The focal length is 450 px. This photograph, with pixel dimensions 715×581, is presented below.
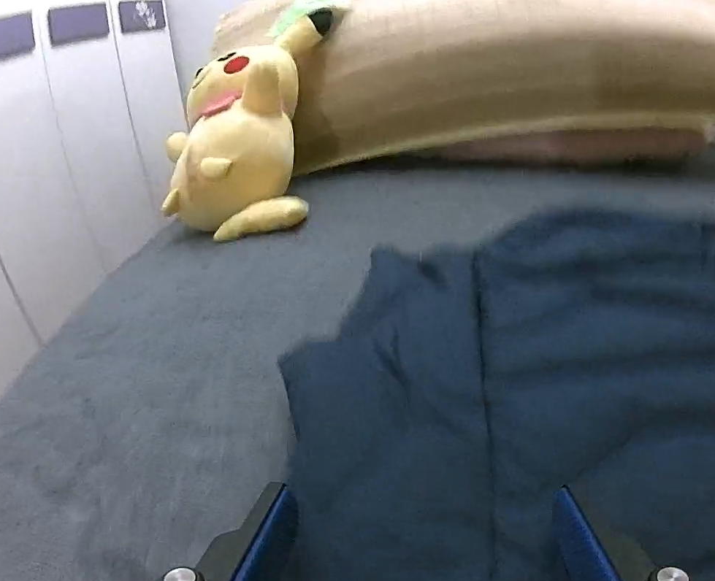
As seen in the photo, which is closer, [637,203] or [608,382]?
[608,382]

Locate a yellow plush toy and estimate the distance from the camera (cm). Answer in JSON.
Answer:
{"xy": [236, 157], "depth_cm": 50.9}

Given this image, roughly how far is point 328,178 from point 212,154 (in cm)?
26.2

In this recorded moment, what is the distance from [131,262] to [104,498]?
16.94 inches

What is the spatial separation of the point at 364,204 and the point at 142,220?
150.2 cm

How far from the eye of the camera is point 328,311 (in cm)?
36.0

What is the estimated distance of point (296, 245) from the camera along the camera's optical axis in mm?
492

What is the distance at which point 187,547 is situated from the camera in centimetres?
18.8

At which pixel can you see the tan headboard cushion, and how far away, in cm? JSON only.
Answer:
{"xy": [533, 69], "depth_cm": 53.1}

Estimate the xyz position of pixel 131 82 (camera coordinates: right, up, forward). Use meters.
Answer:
(-0.966, 0.911, 1.585)

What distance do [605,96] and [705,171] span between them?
33.5 cm

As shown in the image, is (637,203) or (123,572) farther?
(637,203)

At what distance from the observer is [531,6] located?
52.1cm

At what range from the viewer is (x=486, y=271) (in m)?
0.279

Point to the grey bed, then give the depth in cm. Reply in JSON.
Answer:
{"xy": [131, 398], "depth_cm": 30.6}

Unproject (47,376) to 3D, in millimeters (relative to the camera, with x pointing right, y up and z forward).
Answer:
(-314, -67, 365)

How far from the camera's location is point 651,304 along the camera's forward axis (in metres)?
0.207

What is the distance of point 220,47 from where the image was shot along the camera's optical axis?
0.696 metres

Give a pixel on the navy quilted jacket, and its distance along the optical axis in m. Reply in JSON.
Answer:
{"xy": [679, 398], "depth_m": 0.147}

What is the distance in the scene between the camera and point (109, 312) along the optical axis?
45.7 cm

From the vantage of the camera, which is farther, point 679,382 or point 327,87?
point 327,87
